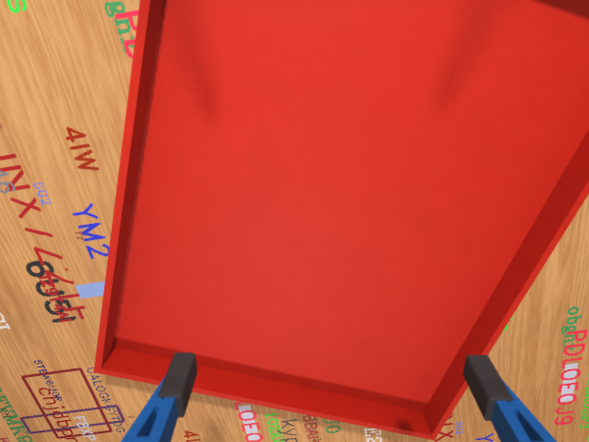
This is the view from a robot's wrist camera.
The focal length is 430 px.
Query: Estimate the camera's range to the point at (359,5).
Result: 18.5cm.
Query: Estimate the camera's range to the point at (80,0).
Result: 18.5cm.
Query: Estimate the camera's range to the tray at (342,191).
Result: 22.2cm.
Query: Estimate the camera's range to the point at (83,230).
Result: 23.2cm.
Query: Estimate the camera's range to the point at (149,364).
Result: 25.9cm.
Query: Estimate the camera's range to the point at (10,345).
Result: 26.5cm.
